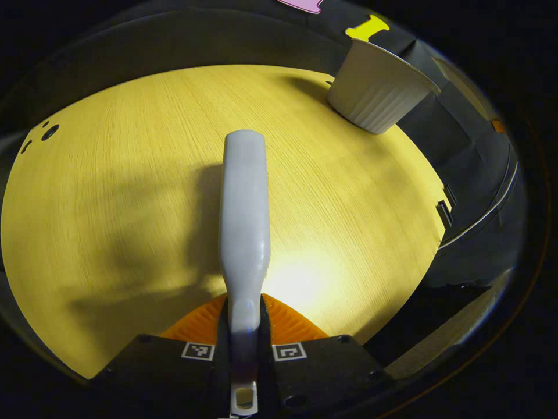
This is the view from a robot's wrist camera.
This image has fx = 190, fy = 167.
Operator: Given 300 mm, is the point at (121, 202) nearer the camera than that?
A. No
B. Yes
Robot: B
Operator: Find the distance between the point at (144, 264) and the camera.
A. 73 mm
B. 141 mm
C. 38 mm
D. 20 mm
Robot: B
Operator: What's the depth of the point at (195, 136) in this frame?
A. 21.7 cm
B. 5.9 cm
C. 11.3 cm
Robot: A
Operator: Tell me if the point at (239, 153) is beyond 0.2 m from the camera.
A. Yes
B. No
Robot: B
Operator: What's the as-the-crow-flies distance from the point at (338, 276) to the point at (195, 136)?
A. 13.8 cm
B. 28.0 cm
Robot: B
